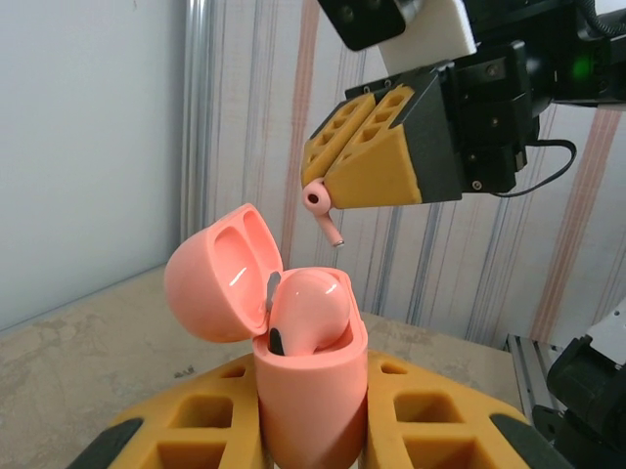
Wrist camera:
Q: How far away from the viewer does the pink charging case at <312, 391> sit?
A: I'd estimate 6.2 centimeters.
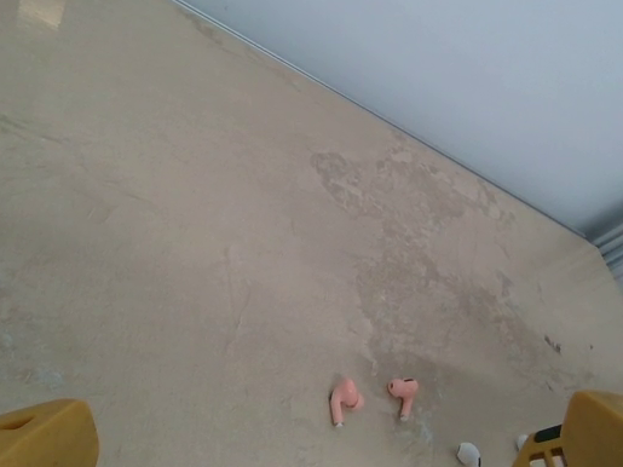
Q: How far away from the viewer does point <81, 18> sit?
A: I'd estimate 39.6 centimeters.
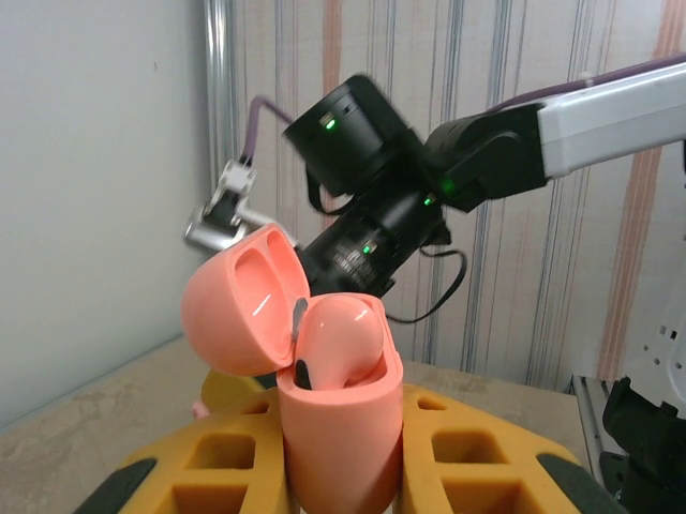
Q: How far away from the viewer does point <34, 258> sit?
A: I'd estimate 65.2 centimeters.
